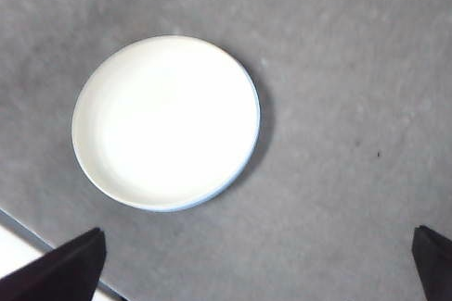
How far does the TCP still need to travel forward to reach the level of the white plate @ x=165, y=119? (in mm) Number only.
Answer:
348
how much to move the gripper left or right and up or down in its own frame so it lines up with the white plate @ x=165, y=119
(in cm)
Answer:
10.6 to the left, then 7.7 down
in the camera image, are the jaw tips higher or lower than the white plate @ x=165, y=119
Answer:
lower
